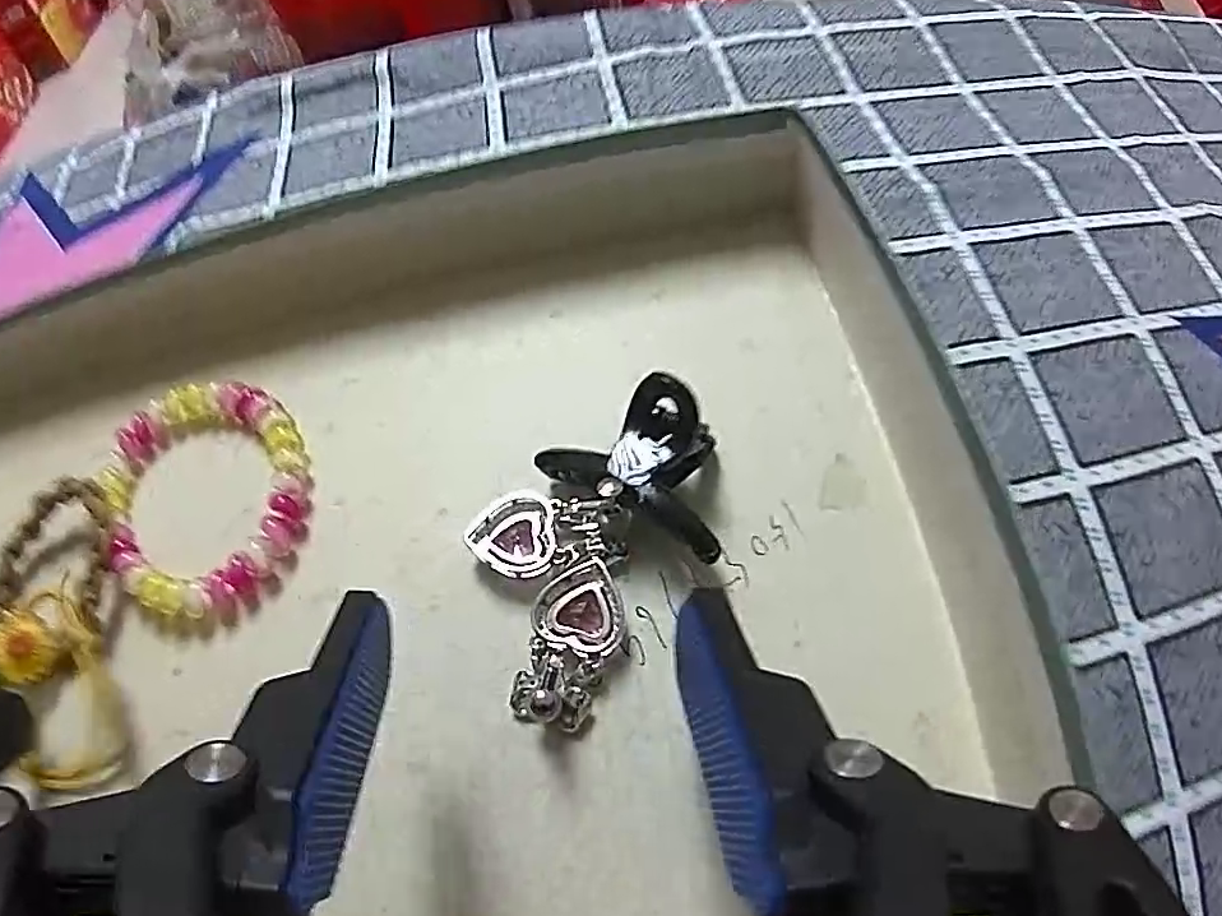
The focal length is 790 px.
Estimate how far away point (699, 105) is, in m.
0.252
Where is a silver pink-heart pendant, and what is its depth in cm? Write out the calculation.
Pixel: (510, 537)
Endpoints: (464, 539), (554, 533)
Apparent span = sqrt((554 - 464)**2 + (539 - 533)**2) = 90 px
Real span ~ 1.9 cm
Distance from the camera = focal length * real span / apparent span = 790 * 1.9 / 90 = 16.7 cm
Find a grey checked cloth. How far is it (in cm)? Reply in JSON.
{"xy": [1070, 180], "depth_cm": 19.7}
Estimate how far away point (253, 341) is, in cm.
21.7
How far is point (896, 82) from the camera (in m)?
0.240
